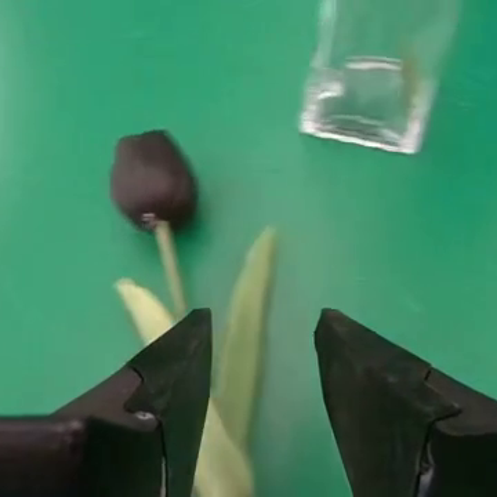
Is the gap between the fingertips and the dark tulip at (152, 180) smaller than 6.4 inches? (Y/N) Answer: Y
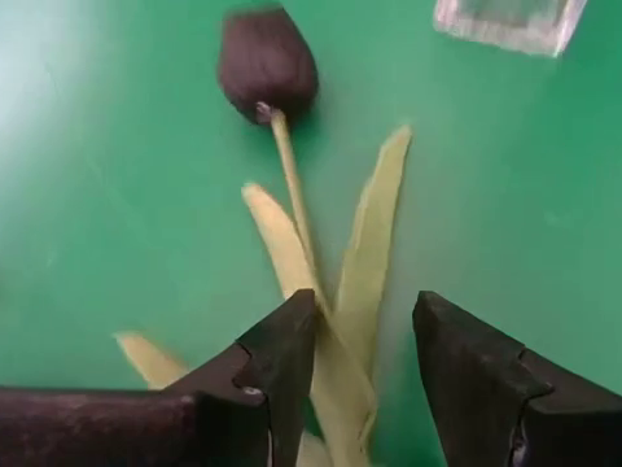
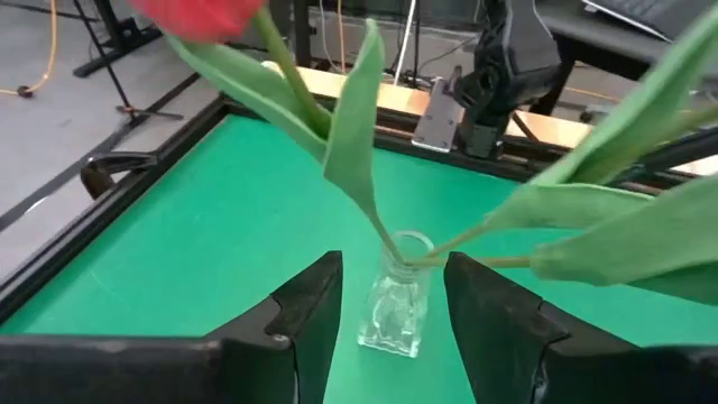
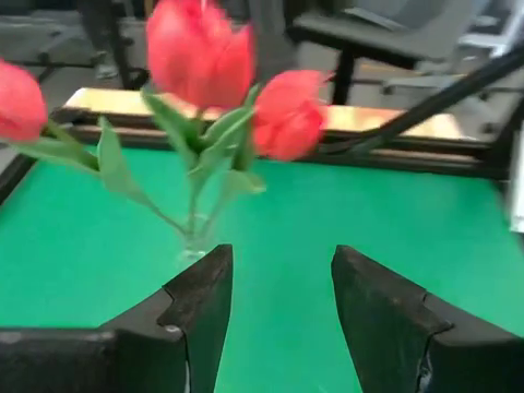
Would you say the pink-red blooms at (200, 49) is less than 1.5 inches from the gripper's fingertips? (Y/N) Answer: N
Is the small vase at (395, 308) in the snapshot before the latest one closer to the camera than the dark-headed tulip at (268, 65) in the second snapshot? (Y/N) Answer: N
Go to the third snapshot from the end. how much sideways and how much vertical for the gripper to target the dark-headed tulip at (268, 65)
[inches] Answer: 1.0 inches to the left / 2.4 inches up
